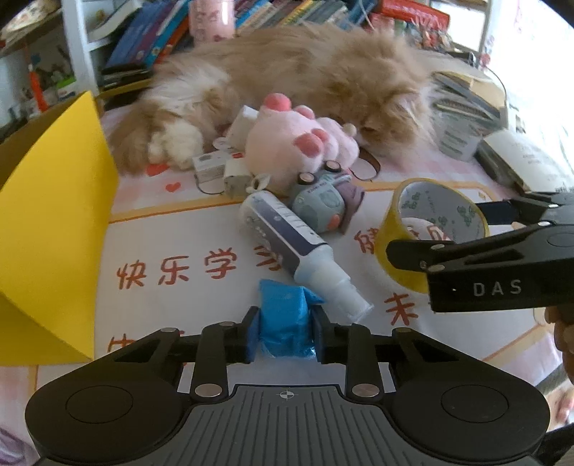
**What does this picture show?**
A black gripper is at a crumpled blue item on a white surface with red markings, with a pink plush toy, a white tube-shaped object, a roll of yellow tape and a mass of long tan fur behind it.

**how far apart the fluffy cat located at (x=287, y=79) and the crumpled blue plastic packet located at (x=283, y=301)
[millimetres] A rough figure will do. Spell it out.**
Two hundred ninety-three millimetres.

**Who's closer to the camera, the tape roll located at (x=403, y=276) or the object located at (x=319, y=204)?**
The tape roll.

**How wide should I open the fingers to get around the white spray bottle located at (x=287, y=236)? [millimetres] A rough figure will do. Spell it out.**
Thirty-one millimetres.

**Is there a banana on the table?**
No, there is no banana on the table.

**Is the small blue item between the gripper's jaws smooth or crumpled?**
The small blue item is crumpled.

